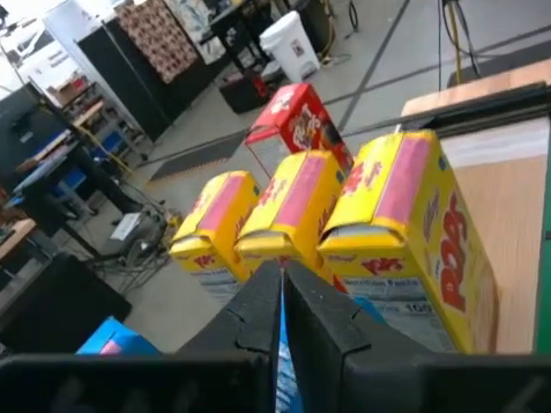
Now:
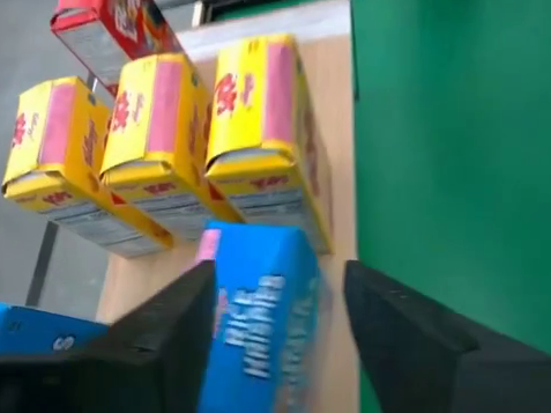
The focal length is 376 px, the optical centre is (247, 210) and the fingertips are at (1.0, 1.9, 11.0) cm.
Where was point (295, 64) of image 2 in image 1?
[435, 157]
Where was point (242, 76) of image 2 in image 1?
[371, 164]
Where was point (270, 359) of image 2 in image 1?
out of view
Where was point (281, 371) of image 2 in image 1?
out of view
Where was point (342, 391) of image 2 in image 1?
out of view
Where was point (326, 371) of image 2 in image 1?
out of view
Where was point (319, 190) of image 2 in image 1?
[461, 301]
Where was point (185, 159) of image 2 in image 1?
[310, 238]
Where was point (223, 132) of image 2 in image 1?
[340, 209]
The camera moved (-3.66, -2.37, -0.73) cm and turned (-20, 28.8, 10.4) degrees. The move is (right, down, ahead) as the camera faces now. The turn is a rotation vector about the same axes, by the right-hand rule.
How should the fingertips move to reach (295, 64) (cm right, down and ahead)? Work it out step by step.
Match in image 1: (435, 157)
Lens distortion: small
Corrected for the turn = (435, 157) rotated by (20, -28.8, -10.4) degrees = (216, 4)
Parallax in x = 216 - 295 = -79 px
Pixels from centre = 216 - 247 = -31 px
Depth = (focal length × move right - pixels from centre × move ahead) / parallax = (376 × (-3.66) - (-31) × (-0.73)) / (-79) = (-1376.16 - 22.63) / (-79) = -1398.79 / (-79) = 17.7 cm
Right of the camera = (x - centre x) × depth / focal length = (295 - 247) × 17.7 / 376 = 2.3 cm
Down from the camera = (y - centre y) × depth / focal length = (64 - 210) × 17.7 / 376 = -6.9 cm
From the fingertips = (right, down, depth) - fingertips = (2.3, -6.9, 17.7) - (1.0, 1.9, 11.0) = (1.3, -8.8, 6.7) cm
Is that point where the fingertips would close? no
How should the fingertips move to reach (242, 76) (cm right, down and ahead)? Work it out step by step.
Match in image 1: (371, 164)
Lens distortion: small
Corrected for the turn = (371, 164) rotated by (20, -28.8, -10.4) degrees = (155, 14)
Parallax in x = 155 - 242 = -87 px
Pixels from centre = 155 - 247 = -92 px
Depth = (focal length × move right - pixels from centre × move ahead) / parallax = (376 × (-3.66) - (-92) × (-0.73)) / (-87) = (-1376.16 - 67.16) / (-87) = -1443.32 / (-87) = 16.6 cm
Right of the camera = (x - centre x) × depth / focal length = (242 - 247) × 16.6 / 376 = -0.2 cm
Down from the camera = (y - centre y) × depth / focal length = (76 - 210) × 16.6 / 376 = -5.9 cm
From the fingertips = (right, down, depth) - fingertips = (-0.2, -5.9, 16.6) - (1.0, 1.9, 11.0) = (-1.2, -7.8, 5.6) cm
Is that point where the fingertips would close? no
